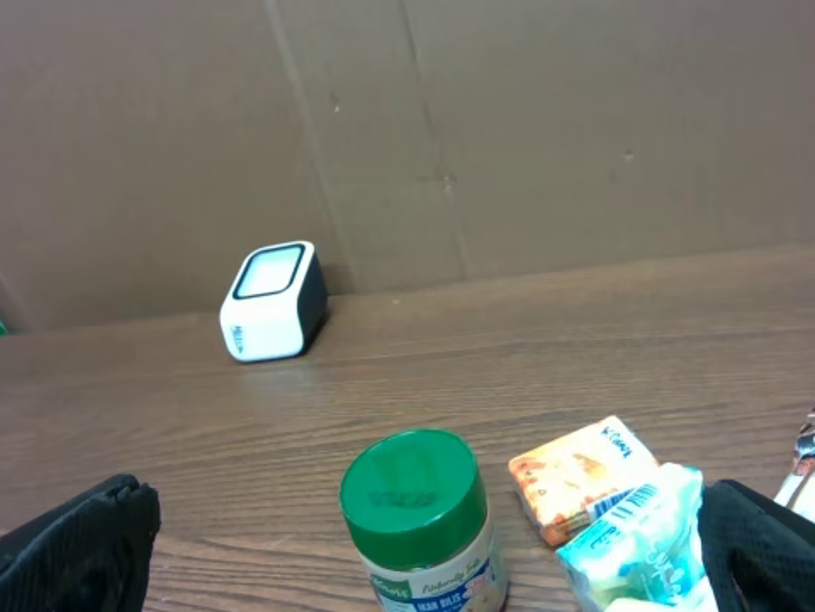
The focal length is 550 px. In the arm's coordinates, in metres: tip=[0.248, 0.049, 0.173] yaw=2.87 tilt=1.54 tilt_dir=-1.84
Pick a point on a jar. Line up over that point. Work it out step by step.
Jar: pixel (418, 517)
Going straight down, the gripper lands: below the picture
Offset right in the picture ≈ -0.032 m
Offset up in the picture ≈ 0.098 m
Picture right, in the arm's axes = (cos(yaw), sin(yaw)) = (cos(2.87), sin(2.87)) = (-0.963, 0.268)
Picture up, in the arm's axes = (-sin(yaw), cos(yaw)) = (-0.268, -0.963)
Move = offset right × picture right + offset up × picture up = -0.032 × (-0.963, 0.268) + 0.098 × (-0.268, -0.963) = (0.005, -0.103) m
Target = tip + move = (0.248, 0.049) + (0.005, -0.103) = (0.253, -0.054) m
Length of the move = √(0.005² + (-0.103)²) = 0.103 m
Lined up before the move (within 0.02 m)? 0.103 ≥ 0.02, so no
